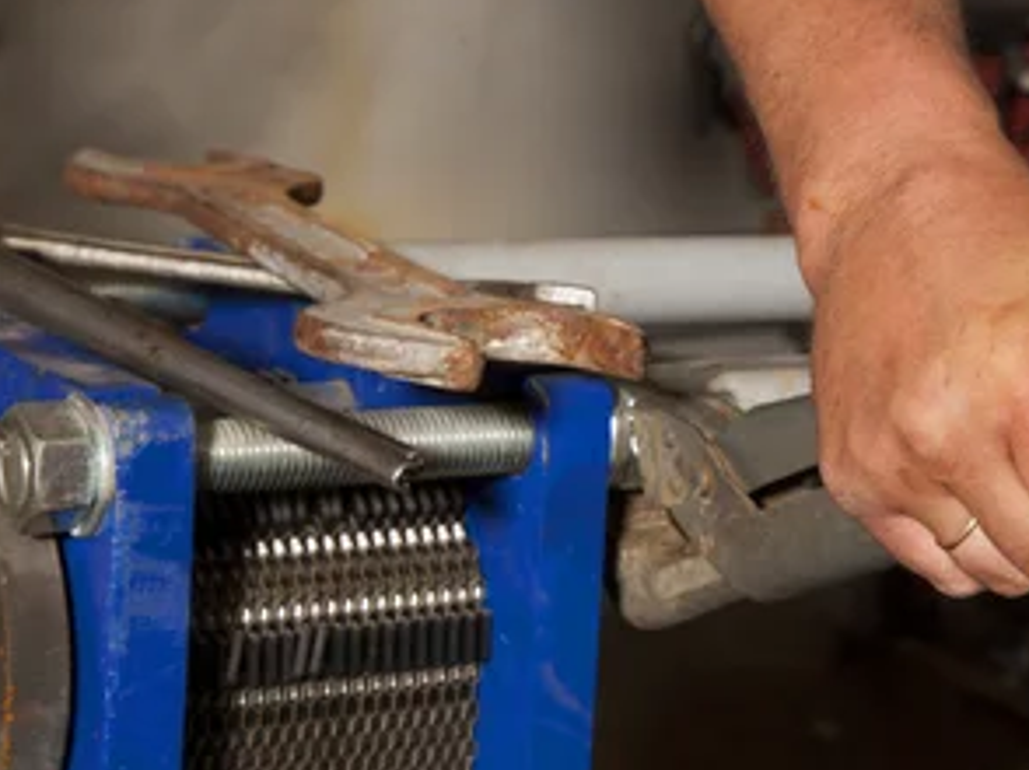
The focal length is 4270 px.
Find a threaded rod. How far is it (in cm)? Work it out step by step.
Pixel: (414, 428)
Edges: (197, 463), (530, 435)
Size in pixels = √((530 − 197)² + (463 − 435)²) = 334 px
Real size ≈ 11.3 cm
Distance = focal length × real size ÷ size in pixels = 4270 × 11.3 ÷ 334 = 144.5 cm
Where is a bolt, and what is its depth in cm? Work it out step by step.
Pixel: (54, 467)
Edges: (50, 404), (61, 533)
Size in pixels = √((61 − 50)² + (533 − 404)²) = 129 px
Real size ≈ 4.2 cm
Distance = focal length × real size ÷ size in pixels = 4270 × 4.2 ÷ 129 = 139.0 cm
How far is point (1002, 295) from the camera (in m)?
1.390
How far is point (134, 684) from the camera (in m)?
1.393
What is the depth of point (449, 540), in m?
1.495
